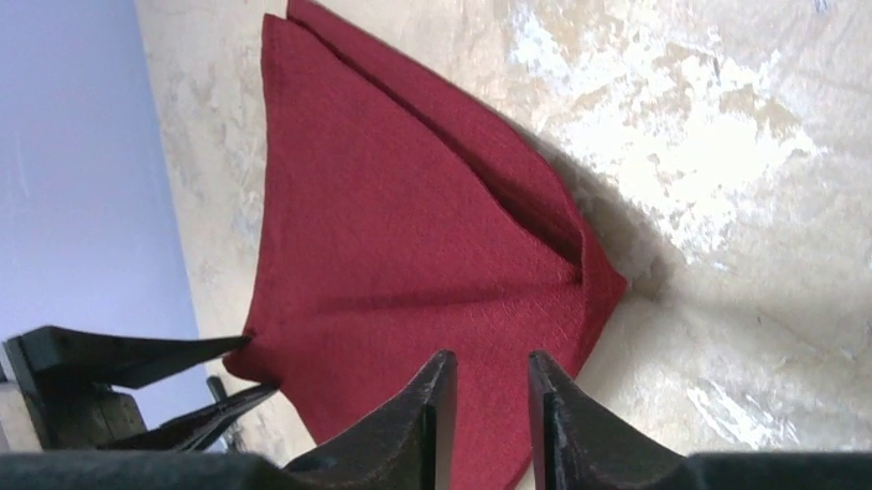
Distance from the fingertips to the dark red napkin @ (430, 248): 10.3 cm.
